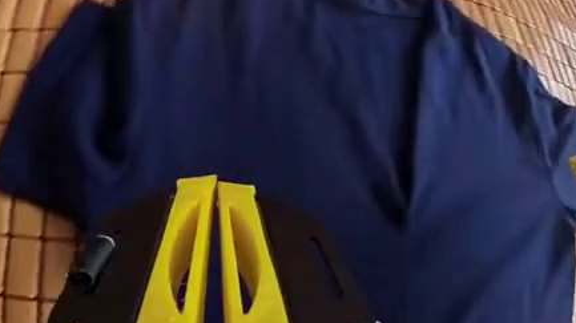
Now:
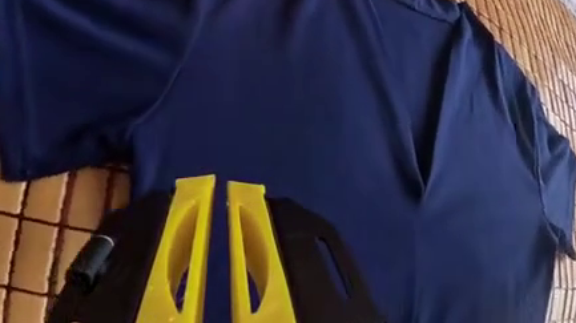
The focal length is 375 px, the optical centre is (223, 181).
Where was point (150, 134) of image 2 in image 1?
[104, 206]
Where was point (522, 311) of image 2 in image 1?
[543, 308]
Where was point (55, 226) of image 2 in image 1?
[33, 300]
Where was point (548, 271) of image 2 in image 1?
[571, 260]
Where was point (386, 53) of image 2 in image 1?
[345, 68]
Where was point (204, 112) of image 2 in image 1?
[152, 174]
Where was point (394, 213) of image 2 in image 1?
[373, 236]
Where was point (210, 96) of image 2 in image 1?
[157, 156]
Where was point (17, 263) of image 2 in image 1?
out of view
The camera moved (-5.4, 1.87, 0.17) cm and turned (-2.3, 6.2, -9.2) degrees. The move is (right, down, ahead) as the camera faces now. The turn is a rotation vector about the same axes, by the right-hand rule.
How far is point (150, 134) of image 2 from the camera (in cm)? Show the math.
In image 1: (104, 206)
Lens distortion: small
Without the rotation = (104, 206) rotated by (2.3, -6.2, 9.2) degrees = (56, 168)
Disparity in x = 56 − 150 = -94 px
Pixels from centre = 56 − 223 = -167 px
Depth = (focal length × move right − pixels from centre × move ahead) ÷ disparity = (375 × (-5.4) − (-167) × 0.17) ÷ (-94) = (-2025 − (-28.39)) ÷ (-94) = -1996.61 ÷ (-94) = 21.2 cm
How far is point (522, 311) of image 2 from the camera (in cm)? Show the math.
In image 1: (543, 308)
Lens distortion: too large to triangulate
Depth ≈ 28.5 cm
